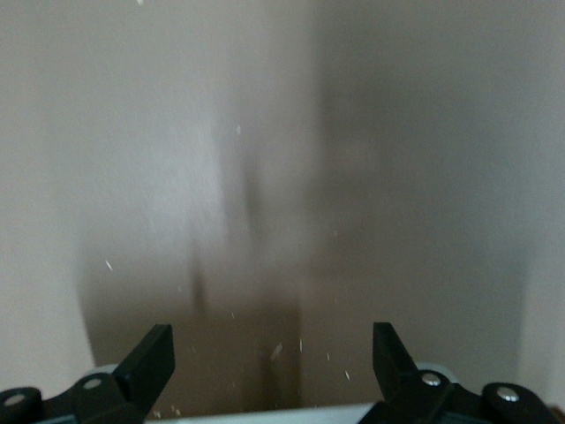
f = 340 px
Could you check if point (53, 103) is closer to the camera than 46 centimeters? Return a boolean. True
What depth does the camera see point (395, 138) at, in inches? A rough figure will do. 10 inches.
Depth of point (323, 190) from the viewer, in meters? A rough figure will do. 0.25 meters.
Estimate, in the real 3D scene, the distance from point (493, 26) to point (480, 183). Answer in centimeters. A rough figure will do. 11 centimeters.
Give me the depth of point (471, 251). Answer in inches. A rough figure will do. 11 inches.
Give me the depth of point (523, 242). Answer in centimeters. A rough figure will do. 27 centimeters.
